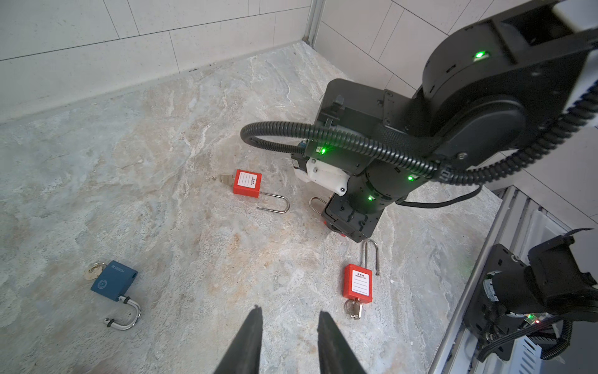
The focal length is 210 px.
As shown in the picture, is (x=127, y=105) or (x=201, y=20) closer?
(x=127, y=105)

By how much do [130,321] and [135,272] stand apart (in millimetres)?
56

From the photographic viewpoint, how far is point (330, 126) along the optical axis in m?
0.18

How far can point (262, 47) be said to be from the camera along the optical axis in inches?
25.31

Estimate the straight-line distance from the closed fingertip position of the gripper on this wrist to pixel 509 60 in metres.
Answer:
0.18

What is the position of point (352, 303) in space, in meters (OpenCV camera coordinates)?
(0.100, 0.153, 0.325)

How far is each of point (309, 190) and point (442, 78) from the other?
0.28 m

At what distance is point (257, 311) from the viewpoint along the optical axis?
0.09m

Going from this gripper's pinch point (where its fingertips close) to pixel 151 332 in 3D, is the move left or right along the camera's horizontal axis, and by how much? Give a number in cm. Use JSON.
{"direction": "left", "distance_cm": 17.1}

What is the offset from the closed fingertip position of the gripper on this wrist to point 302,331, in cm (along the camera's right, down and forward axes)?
(2.1, 12.4, 20.0)

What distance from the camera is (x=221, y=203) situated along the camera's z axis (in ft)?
1.19

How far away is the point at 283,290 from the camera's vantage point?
1.031 feet

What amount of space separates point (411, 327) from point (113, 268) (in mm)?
438

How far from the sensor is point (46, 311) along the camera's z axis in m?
0.25

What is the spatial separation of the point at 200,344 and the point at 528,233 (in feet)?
2.24

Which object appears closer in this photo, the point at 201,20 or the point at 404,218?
the point at 404,218

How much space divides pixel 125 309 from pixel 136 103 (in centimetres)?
37.2

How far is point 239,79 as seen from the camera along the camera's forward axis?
1.764ft

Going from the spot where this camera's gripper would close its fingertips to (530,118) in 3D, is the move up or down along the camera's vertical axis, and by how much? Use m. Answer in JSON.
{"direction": "up", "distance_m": 0.095}

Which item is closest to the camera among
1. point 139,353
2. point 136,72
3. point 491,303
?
point 139,353

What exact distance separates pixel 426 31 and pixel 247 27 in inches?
18.10

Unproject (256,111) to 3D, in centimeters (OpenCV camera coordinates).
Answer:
(-7.5, -19.0, 49.1)

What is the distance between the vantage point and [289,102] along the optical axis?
0.53 m

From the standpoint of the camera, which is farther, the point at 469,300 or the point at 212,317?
the point at 469,300

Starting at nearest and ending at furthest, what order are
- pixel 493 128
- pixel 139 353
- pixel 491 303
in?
pixel 493 128 < pixel 139 353 < pixel 491 303

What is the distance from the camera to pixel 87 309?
0.852 ft

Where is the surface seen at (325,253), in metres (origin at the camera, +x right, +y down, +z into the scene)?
(0.062, 0.088, 0.356)
